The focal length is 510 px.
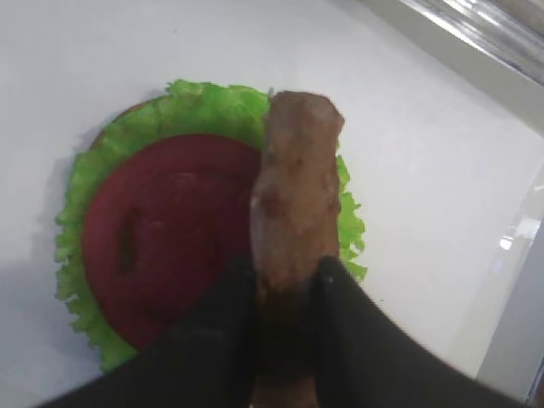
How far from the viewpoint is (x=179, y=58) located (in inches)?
8.03

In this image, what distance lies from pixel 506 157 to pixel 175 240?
0.160m

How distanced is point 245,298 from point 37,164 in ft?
0.435

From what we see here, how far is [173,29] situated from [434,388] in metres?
0.177

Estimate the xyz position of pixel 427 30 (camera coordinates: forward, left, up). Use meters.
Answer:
(0.219, -0.067, 0.075)

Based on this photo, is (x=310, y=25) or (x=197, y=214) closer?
(x=197, y=214)

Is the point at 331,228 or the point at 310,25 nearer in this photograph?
the point at 331,228

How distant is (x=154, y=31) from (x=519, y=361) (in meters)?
0.209

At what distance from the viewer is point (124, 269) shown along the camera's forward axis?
6.79 inches

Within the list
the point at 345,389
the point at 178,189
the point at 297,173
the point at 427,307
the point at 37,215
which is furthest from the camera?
the point at 427,307

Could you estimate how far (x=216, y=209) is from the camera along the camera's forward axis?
0.587 feet

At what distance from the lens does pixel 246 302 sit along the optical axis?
3.78 inches

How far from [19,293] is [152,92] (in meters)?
0.090

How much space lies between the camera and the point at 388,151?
225mm

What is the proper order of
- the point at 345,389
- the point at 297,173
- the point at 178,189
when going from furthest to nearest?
the point at 178,189 > the point at 297,173 > the point at 345,389

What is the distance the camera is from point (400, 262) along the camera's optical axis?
0.229 m

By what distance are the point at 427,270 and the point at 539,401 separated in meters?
0.069

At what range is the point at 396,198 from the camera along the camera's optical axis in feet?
0.746

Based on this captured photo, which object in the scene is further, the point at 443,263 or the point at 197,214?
the point at 443,263

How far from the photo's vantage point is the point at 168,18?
202 mm

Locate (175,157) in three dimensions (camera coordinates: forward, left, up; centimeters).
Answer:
(17.7, 3.3, 1.6)

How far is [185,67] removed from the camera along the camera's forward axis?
8.06 inches

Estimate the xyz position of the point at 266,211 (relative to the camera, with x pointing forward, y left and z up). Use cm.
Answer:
(11.9, 0.1, -0.2)
